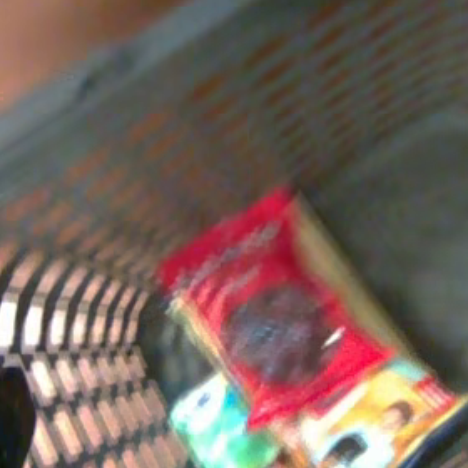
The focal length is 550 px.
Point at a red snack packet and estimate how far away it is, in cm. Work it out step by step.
Location: (298, 353)
Endpoints: (221, 224), (325, 396)
Apparent size = sqrt((325 - 221)^2 + (396 - 224)^2) = 201 px
True size ≈ 14.5 cm
Depth = focal length * true size / apparent size = 550 * 14.5 / 201 = 39.7 cm
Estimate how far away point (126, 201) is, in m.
0.314
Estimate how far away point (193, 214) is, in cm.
37.1
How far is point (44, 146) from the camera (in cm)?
24.4
